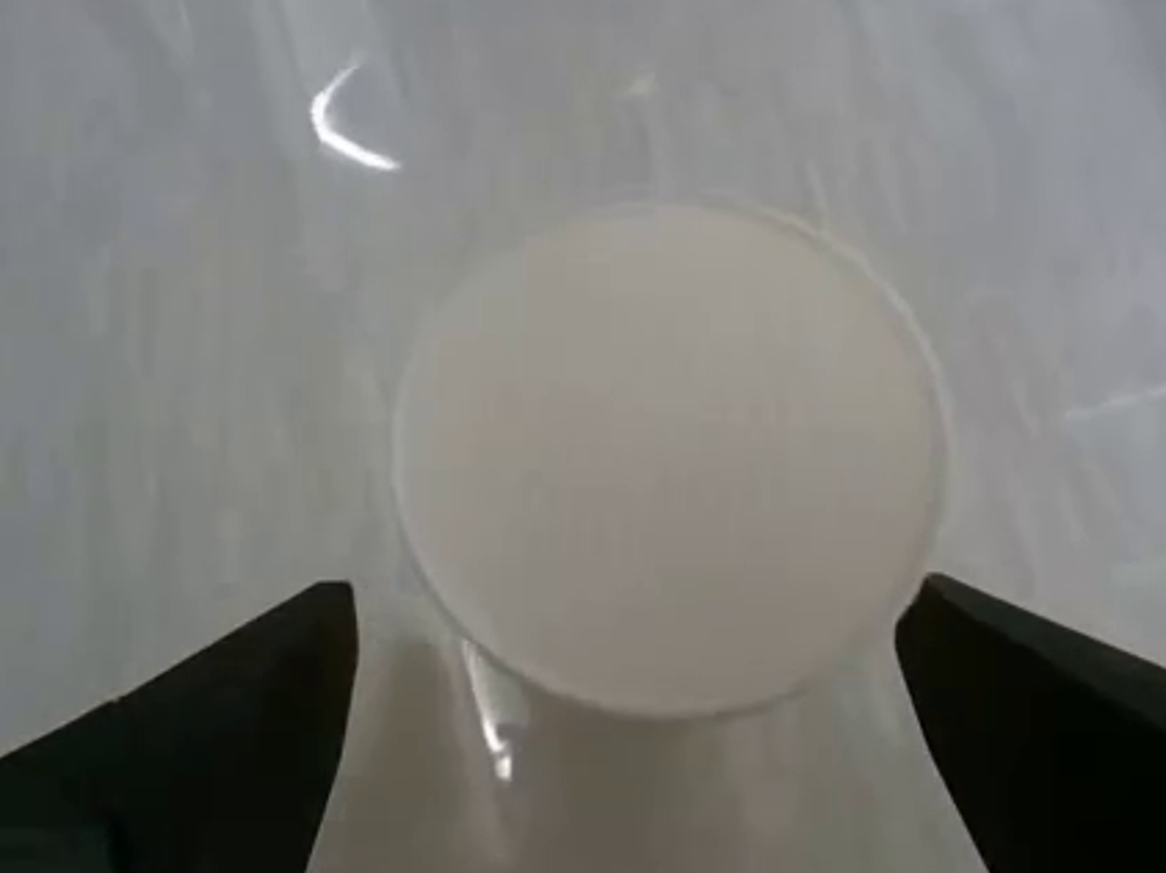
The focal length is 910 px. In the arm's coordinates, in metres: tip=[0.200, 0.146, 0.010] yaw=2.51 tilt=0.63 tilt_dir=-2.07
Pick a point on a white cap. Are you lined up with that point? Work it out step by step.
White cap: at (675, 459)
Spot straight below the gripper: (649, 627)
Gap right in the picture ≈ 0.002 m
Gap up in the picture ≈ 0.010 m
Picture right, in the arm's axes = (cos(yaw), sin(yaw)) = (cos(2.51), sin(2.51)) = (-0.807, 0.590)
Picture up, in the arm's axes = (-sin(yaw), cos(yaw)) = (-0.590, -0.807)
Move = gap right × picture right + gap up × picture up = 0.002 × (-0.807, 0.590) + 0.010 × (-0.590, -0.807) = (-0.008, -0.007) m
Goal = tip + move = (0.200, 0.146) + (-0.008, -0.007) = (0.192, 0.139) m
Length of the move = √((-0.008)² + (-0.007)²) = 0.011 m
Lined up (within 0.02 m)? 0.011 < 0.02, so yes
